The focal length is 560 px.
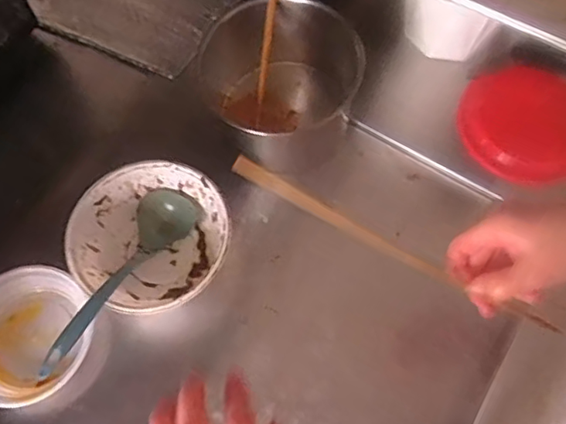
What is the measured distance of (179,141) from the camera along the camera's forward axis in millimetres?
680

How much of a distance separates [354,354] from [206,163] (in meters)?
0.281

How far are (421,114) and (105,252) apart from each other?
1.489 feet

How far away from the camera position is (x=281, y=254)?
0.614 m

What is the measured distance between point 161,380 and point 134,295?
9.4 cm

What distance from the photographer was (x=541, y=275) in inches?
15.76

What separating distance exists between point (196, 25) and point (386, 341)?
18.57 inches

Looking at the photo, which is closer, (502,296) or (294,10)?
(502,296)

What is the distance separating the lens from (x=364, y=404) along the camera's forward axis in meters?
0.550

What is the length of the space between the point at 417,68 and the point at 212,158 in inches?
11.74

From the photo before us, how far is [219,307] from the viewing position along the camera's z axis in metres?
0.595

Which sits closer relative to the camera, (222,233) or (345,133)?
(222,233)

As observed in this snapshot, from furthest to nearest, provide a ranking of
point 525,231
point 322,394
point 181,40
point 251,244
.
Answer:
1. point 181,40
2. point 251,244
3. point 322,394
4. point 525,231

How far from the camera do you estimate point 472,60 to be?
701mm

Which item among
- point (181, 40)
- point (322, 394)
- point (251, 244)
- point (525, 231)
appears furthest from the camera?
point (181, 40)

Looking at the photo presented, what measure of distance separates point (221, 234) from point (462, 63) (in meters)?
0.384

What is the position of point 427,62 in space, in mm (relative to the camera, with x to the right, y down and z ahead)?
(189, -195, 725)

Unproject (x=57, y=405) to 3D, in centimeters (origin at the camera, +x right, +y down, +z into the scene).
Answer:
(-22.4, 19.2, 55.3)

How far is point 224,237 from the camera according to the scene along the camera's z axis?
1.876 ft

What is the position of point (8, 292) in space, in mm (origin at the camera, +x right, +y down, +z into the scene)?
(-282, 82, 573)

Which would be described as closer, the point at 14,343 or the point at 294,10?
the point at 14,343

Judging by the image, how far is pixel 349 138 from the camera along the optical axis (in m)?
0.670

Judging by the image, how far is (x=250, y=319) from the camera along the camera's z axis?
583mm
